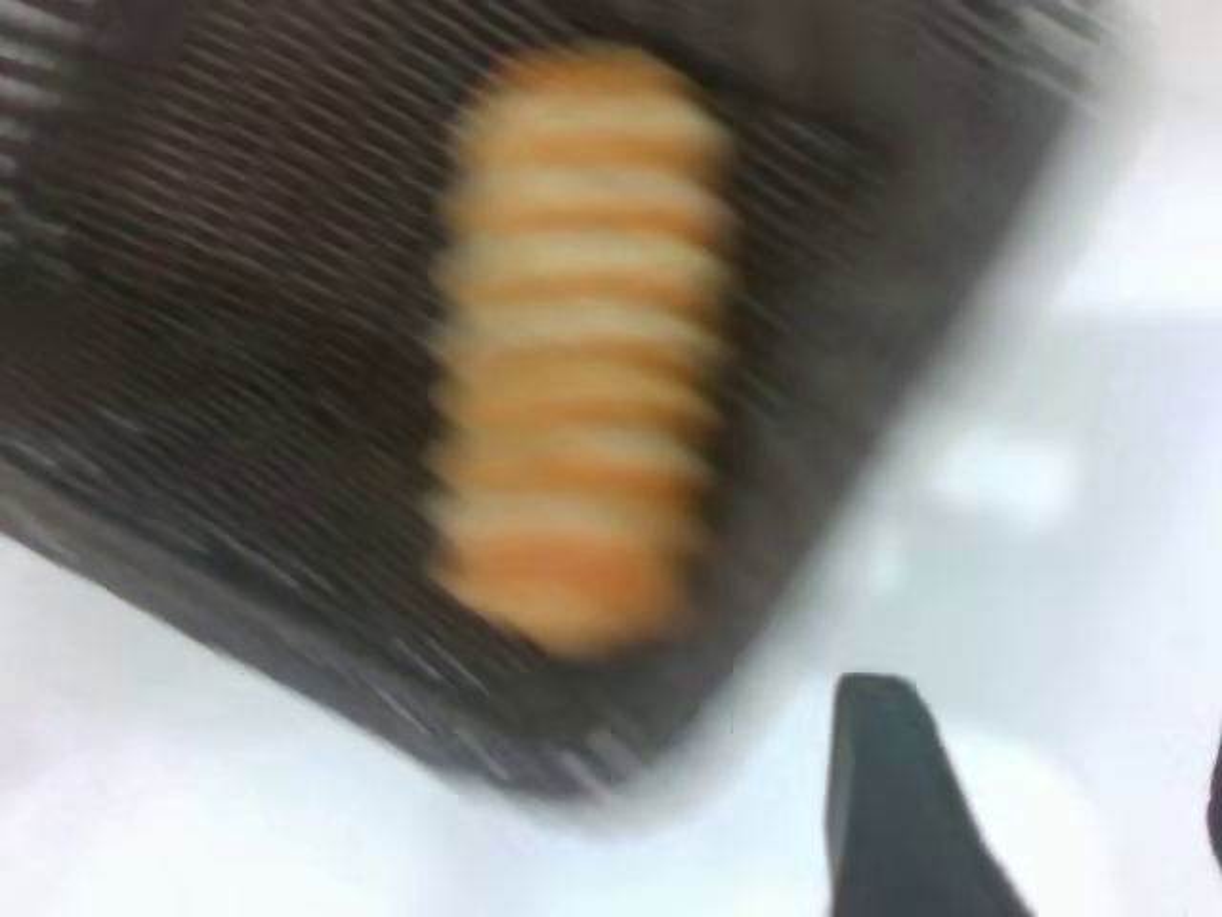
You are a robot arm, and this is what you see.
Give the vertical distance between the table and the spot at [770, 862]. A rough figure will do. Its height is 0 millimetres.
